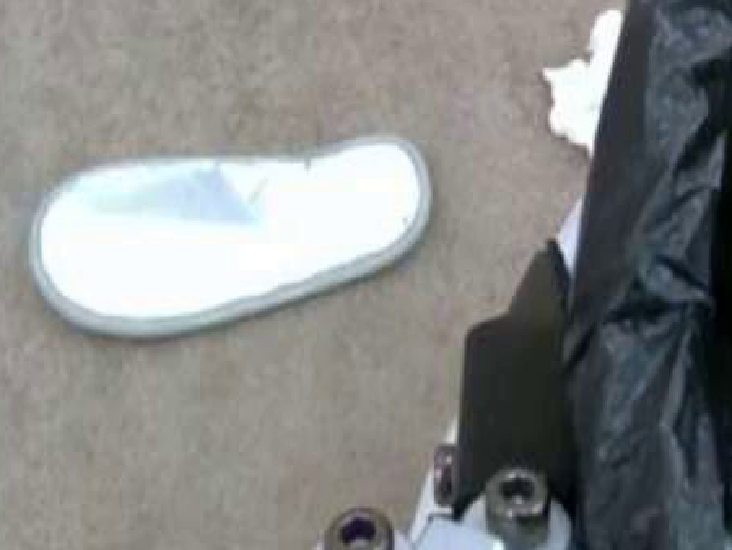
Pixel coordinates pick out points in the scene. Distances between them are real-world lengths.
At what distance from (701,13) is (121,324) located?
505mm

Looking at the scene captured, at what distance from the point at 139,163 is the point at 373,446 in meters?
0.229

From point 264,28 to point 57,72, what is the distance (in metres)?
0.159

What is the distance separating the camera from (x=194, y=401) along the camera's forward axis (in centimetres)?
54.8

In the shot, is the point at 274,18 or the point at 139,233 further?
the point at 274,18

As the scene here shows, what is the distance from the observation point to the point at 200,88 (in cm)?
66.2

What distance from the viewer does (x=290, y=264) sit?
57.0 centimetres

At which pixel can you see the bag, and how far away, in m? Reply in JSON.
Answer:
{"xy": [657, 262], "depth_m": 0.097}

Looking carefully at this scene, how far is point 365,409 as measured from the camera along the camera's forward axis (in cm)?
53.7

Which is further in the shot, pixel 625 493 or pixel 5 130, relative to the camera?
pixel 5 130

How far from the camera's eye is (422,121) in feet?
2.090

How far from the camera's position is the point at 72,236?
0.579 meters

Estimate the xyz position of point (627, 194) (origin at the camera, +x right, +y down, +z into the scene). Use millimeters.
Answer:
(34, -8, 101)

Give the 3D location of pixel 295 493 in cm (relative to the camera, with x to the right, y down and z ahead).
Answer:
(-4.2, 10.4, 51.7)

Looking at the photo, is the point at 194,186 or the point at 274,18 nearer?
the point at 194,186

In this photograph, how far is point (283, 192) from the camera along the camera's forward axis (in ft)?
1.935

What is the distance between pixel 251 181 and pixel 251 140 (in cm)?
4.9

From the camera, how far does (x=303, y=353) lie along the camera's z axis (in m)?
0.558
